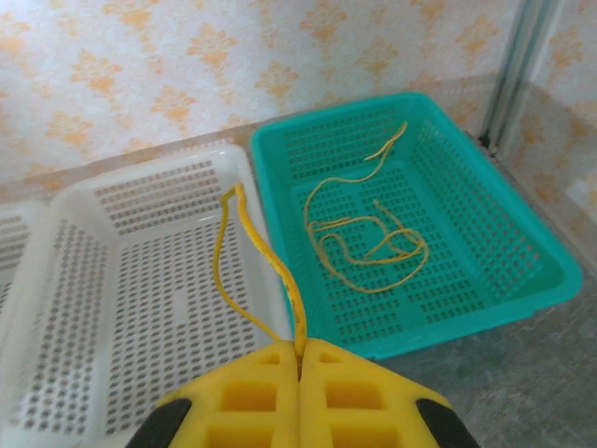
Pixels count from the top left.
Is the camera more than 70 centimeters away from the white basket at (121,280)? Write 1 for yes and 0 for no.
0
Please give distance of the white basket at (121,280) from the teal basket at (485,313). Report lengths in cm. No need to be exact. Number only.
45
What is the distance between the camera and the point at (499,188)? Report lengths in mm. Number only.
393
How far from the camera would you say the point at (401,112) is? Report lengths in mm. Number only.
536
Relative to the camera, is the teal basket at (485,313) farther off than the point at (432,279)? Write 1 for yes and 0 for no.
0
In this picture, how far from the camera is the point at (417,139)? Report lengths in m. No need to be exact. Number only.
0.54
